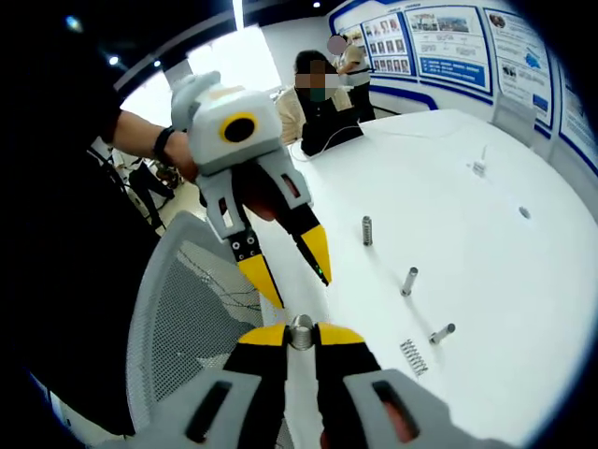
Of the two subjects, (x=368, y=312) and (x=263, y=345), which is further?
(x=368, y=312)

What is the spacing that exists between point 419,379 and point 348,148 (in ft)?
2.01

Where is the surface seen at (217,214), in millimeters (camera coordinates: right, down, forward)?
(-68, -14, 147)

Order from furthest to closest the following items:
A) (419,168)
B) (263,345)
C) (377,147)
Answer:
(377,147)
(419,168)
(263,345)

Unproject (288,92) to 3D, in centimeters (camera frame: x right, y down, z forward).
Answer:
(-7.2, -70.6, 81.3)

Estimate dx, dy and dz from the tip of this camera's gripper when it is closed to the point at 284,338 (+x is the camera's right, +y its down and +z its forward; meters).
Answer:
(-0.013, -0.009, -0.039)

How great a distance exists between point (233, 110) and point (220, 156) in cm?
4.2

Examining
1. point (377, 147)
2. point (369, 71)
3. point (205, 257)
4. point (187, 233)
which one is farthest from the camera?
point (369, 71)

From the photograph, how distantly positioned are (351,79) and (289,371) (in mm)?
2577

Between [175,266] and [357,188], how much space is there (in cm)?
39.0

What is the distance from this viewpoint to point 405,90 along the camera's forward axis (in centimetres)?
208.1

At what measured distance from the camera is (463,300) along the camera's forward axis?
0.645 feet

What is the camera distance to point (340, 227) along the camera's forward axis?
0.36 metres

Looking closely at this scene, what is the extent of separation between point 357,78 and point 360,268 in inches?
95.85

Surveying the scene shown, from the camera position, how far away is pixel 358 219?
0.36 meters

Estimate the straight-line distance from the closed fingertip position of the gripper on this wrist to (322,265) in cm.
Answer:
4.8

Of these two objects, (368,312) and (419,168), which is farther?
(419,168)

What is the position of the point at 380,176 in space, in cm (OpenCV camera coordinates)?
(18.8, -13.3, 43.4)

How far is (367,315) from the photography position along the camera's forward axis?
23.8 centimetres

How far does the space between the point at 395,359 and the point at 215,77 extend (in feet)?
1.13

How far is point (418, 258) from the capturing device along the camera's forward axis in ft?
0.88

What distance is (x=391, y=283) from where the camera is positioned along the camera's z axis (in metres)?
0.26

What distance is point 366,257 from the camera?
300 mm

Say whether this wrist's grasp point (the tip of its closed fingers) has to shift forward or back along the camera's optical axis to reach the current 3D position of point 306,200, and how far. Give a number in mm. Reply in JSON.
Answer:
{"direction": "forward", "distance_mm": 37}

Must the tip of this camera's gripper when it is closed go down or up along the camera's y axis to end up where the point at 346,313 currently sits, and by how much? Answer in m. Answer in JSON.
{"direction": "down", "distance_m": 0.051}

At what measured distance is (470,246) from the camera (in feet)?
0.80

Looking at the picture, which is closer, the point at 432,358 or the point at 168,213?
the point at 432,358
